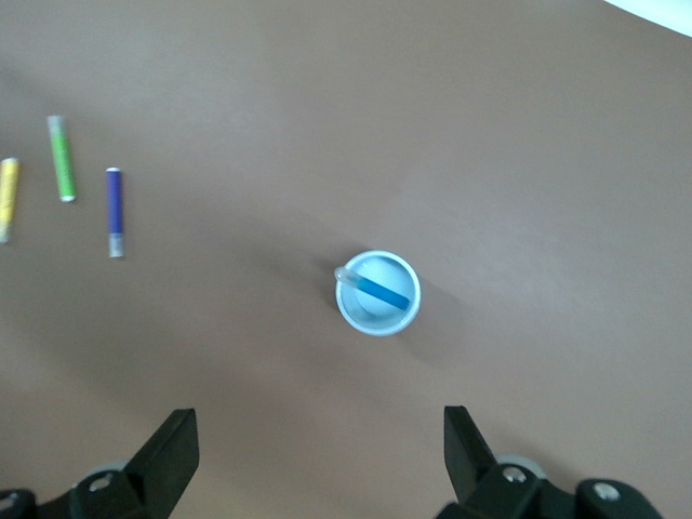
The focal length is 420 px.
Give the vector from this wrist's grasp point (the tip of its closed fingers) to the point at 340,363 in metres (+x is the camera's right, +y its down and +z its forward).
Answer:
(0.000, 0.076, 0.389)

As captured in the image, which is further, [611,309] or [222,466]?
[222,466]

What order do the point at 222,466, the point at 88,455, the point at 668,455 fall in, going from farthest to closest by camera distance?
the point at 88,455 → the point at 222,466 → the point at 668,455

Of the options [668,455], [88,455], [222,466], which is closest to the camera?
[668,455]

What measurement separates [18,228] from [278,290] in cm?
44.3

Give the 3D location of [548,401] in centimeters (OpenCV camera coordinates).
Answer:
(24.2, 17.0, 50.3)

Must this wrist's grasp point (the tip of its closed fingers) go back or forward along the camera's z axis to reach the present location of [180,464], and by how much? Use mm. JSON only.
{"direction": "back", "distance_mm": 31}

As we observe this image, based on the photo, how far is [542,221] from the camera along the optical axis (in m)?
0.507

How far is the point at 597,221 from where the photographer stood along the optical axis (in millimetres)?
495

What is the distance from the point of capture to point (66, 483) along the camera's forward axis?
63.2 cm

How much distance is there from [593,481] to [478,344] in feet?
1.432

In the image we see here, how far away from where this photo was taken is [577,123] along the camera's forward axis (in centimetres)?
49.9

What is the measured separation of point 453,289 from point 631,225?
219 mm

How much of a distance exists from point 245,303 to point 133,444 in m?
0.277

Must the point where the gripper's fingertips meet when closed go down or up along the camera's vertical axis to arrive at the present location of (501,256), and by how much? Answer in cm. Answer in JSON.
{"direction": "up", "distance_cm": 6.5}

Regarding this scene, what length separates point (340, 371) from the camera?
553 millimetres

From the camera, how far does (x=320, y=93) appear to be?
0.561 meters

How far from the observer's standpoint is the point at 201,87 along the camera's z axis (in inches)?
23.43

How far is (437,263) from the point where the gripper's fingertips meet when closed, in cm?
39.1

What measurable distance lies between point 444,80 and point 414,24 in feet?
0.280

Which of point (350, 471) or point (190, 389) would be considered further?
point (190, 389)

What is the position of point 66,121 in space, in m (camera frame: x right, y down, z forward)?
(-0.434, -0.215, 0.638)

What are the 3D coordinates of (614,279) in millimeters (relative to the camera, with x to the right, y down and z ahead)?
(315, 22, 490)

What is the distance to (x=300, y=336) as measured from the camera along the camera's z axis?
22.20 inches

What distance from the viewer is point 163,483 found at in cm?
12.1

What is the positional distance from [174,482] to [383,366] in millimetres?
430

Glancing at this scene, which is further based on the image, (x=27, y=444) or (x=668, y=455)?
(x=27, y=444)
